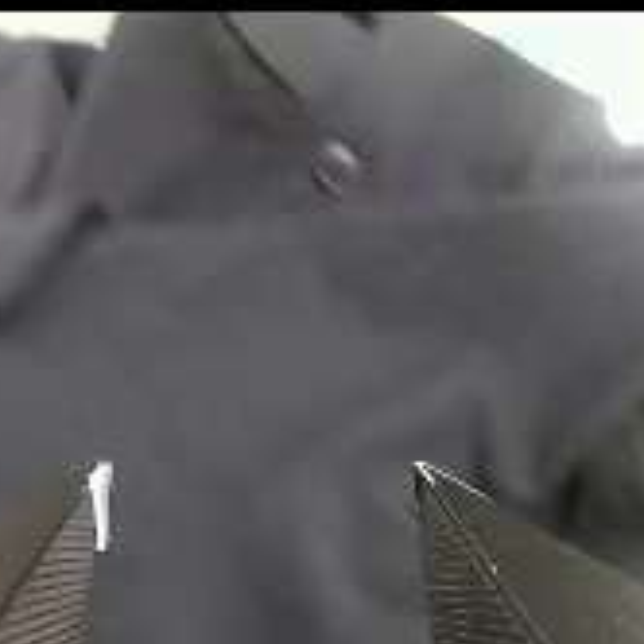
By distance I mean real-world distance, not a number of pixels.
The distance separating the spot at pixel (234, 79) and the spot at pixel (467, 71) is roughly 12.0 cm.
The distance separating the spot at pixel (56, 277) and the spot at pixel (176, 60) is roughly 13.5 cm.
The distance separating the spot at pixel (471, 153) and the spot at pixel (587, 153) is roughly 5.5 cm.
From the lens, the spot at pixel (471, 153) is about 45.8 cm away.
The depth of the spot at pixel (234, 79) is 48.1 cm.
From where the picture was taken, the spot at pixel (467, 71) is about 46.6 cm away.
